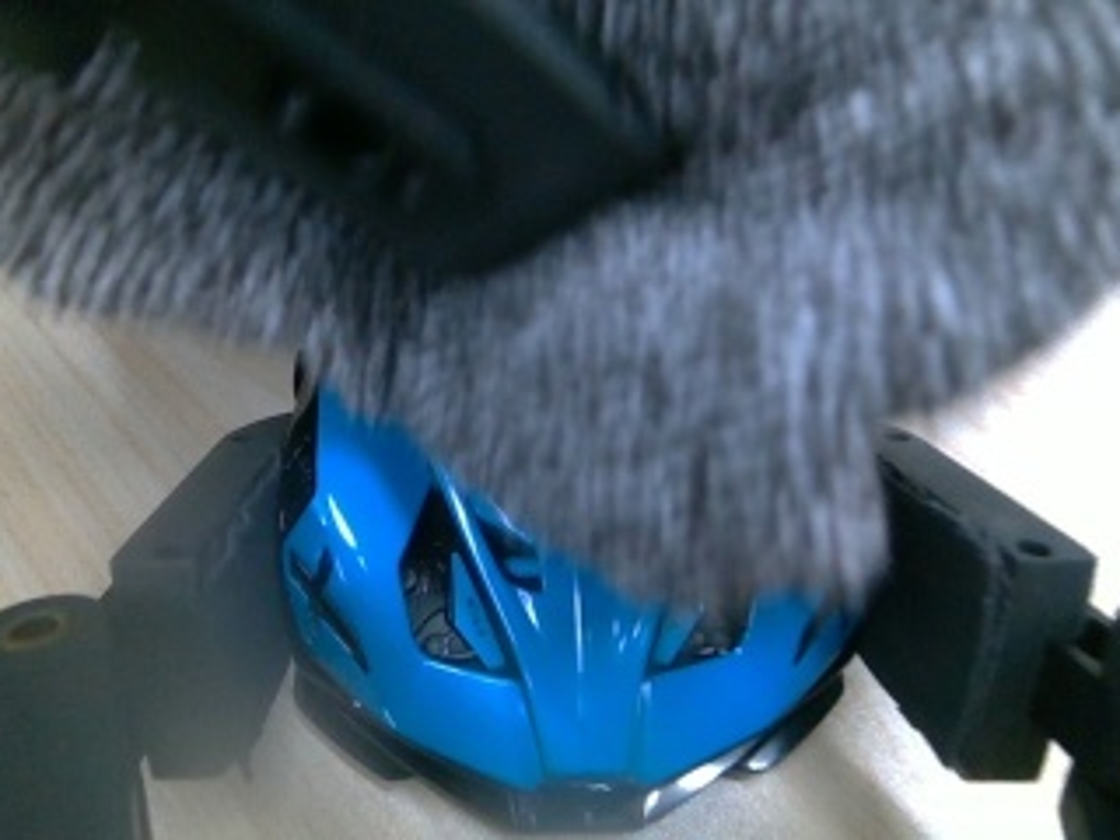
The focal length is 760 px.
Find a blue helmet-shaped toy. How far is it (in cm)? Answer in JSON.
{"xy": [568, 698], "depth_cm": 6.8}
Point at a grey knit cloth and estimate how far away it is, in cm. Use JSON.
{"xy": [939, 173], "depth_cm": 5.5}
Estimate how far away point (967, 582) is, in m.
0.066
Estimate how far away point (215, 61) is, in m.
0.052
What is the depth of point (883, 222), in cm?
5.6
